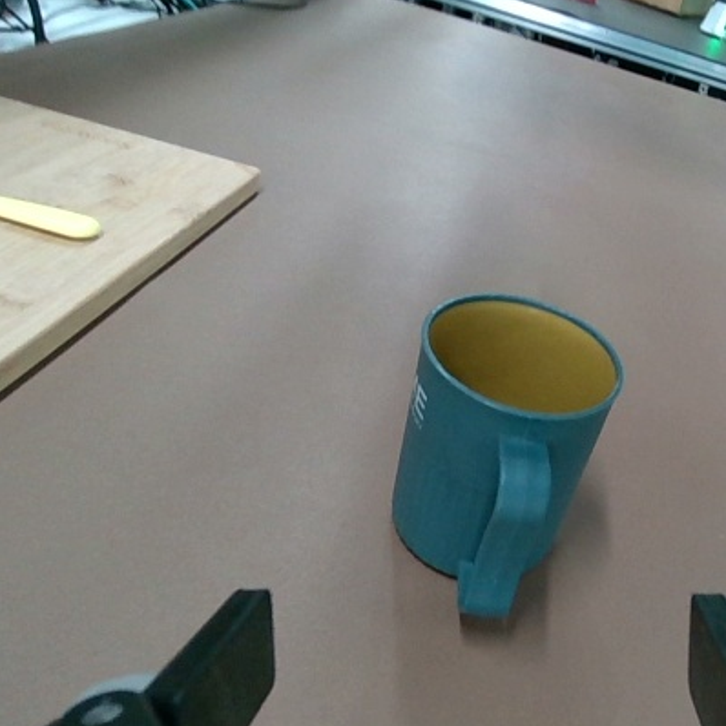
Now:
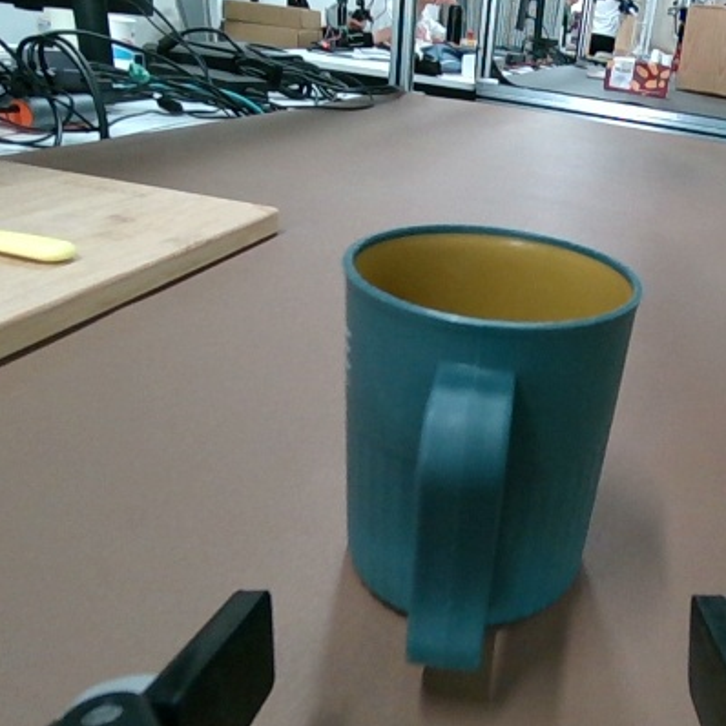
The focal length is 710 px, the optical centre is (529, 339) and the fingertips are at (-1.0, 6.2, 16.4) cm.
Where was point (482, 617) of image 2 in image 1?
[514, 587]
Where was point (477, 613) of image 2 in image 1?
[512, 586]
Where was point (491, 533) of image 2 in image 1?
[529, 543]
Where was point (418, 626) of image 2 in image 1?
[473, 592]
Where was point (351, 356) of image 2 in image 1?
[425, 412]
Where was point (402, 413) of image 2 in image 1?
[467, 459]
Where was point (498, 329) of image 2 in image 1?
[543, 419]
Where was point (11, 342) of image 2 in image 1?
[74, 326]
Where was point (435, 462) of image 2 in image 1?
[506, 509]
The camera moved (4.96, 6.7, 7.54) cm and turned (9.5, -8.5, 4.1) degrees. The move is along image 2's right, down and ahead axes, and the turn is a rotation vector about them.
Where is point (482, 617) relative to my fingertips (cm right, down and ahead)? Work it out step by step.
Match in image 1: (514, 587)
Lens distortion: small
With the camera's turn undone = (514, 587) rotated by (-9.5, 8.5, -4.1) degrees = (647, 729)
Parallax in x = 647 − 482 = 165 px
Pixels from centre = 647 − 529 = 118 px
Depth = (focal length × move right − pixels from centre × move ahead) / parallax = (710 × 4.96 − 118 × 7.54) / 165 = (3521.6 − 889.72) / 165 = 2631.88 / 165 = 16.0 cm
Right of the camera = (x − centre x) × depth / focal length = (482 − 529) × 16.0 / 710 = -1.1 cm
Down from the camera = (y − centre y) × depth / focal length = (617 − 339) × 16.0 / 710 = 6.3 cm
From the fingertips = (right, down, depth) − fingertips = (-1.1, 6.3, 16.0) − (-1.0, 6.2, 16.4) = (-0.1, 0.1, -0.4) cm
Is that point where the fingertips would close? yes
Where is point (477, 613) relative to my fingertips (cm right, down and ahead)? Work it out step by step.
Match in image 1: (512, 586)
Lens distortion: small
With the camera's turn undone = (512, 586) rotated by (-9.5, 8.5, -4.1) degrees = (645, 727)
Parallax in x = 645 − 477 = 168 px
Pixels from centre = 645 − 529 = 116 px
Depth = (focal length × move right − pixels from centre × move ahead) / parallax = (710 × 4.96 − 116 × 7.54) / 168 = (3521.6 − 874.64) / 168 = 2646.96 / 168 = 15.8 cm
Right of the camera = (x − centre x) × depth / focal length = (477 − 529) × 15.8 / 710 = -1.2 cm
Down from the camera = (y − centre y) × depth / focal length = (613 − 339) × 15.8 / 710 = 6.1 cm
From the fingertips = (right, down, depth) − fingertips = (-1.2, 6.1, 15.8) − (-1.0, 6.2, 16.4) = (-0.2, -0.1, -0.6) cm
Is that point where the fingertips would close? yes
